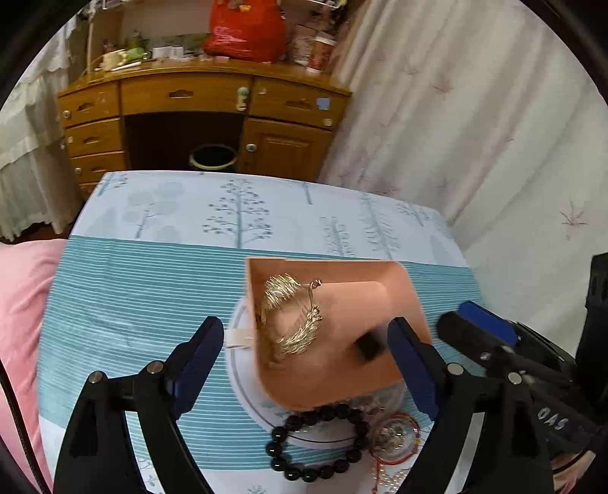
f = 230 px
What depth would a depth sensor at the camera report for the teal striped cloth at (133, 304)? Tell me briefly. About 18.8 cm.
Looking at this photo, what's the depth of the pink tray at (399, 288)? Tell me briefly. Approximately 26.0 cm.
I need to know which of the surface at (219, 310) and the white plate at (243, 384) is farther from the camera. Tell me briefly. Probably the surface at (219, 310).
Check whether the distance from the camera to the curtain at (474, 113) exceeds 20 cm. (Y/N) Y.
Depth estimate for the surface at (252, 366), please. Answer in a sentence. It's about 19.4 cm away.
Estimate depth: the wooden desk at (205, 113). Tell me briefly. Roughly 66.4 cm from the viewpoint.
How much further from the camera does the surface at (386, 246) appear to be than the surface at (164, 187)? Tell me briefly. Just about 5.5 cm.
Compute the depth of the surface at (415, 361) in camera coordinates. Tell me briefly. 8.0 cm or so.
